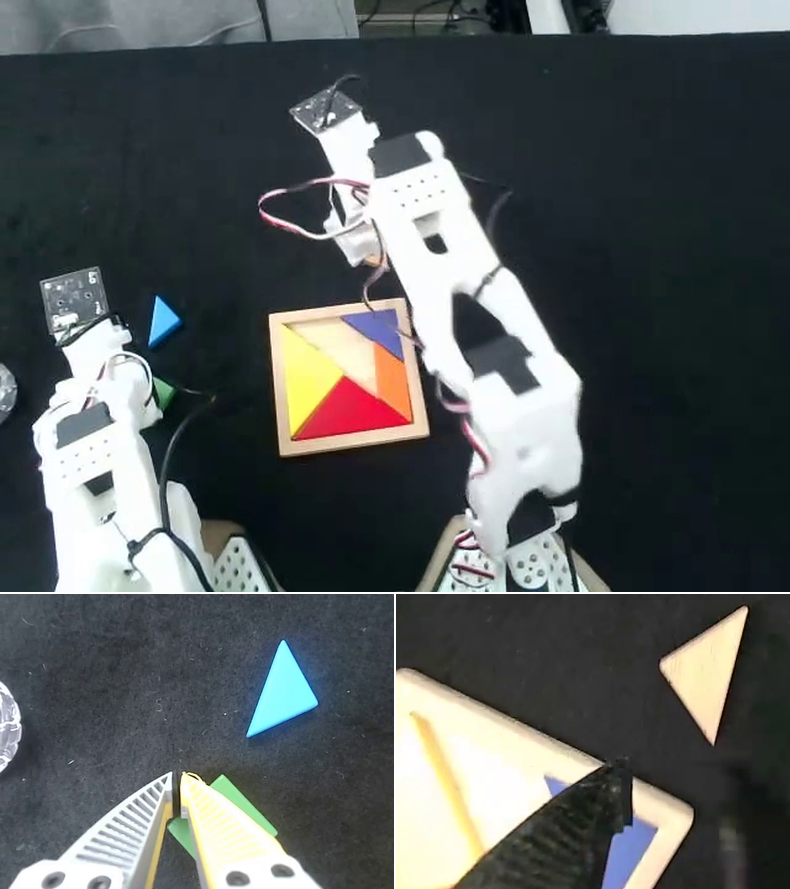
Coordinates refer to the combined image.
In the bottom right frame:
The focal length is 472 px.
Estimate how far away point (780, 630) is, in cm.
16.9
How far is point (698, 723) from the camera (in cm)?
17.8
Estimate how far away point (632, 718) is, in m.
0.178
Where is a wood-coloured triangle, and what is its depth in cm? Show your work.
Pixel: (705, 670)
Opposite edges: (663, 658), (732, 676)
Size in pixels = √((732 − 663)² + (676 − 658)²) = 71 px
Physical size ≈ 2.4 cm
Depth = focal length × physical size ÷ size in pixels = 472 × 2.4 ÷ 71 = 16.0 cm
